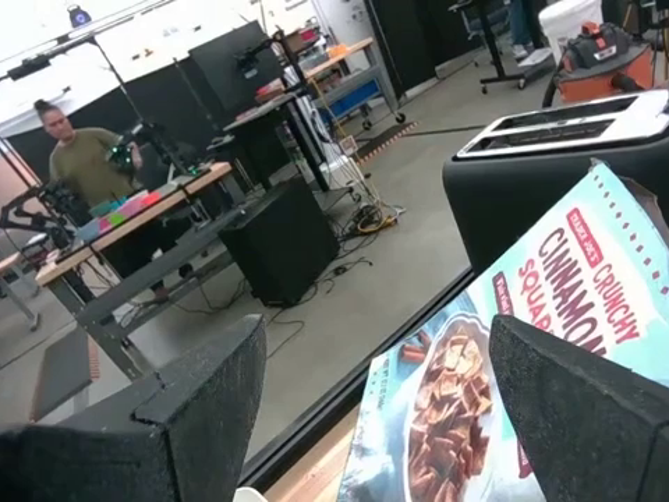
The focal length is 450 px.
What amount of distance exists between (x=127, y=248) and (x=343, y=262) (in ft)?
4.64

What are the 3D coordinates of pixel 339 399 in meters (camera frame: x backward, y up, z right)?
(-0.485, -0.160, 0.005)

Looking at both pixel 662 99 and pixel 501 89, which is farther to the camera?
pixel 501 89

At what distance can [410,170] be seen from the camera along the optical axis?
354.6 cm

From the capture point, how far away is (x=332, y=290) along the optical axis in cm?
250.0

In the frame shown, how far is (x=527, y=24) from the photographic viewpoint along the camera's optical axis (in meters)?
3.83

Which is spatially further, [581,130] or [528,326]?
[581,130]

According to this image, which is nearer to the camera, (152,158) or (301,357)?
(301,357)

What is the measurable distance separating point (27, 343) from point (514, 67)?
522.9 centimetres

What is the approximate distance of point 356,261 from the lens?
8.769 ft

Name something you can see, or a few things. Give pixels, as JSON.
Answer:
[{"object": "person", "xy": [77, 147]}]

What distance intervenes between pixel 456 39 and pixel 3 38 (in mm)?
4201

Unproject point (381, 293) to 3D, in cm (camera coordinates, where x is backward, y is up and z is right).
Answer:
(-224.5, -21.2, 23.1)

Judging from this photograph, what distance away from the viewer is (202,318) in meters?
2.94

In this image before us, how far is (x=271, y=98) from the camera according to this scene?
3.15 meters

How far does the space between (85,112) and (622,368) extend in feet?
13.00

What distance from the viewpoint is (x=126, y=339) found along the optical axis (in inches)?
108.30

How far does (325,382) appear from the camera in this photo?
6.131 ft
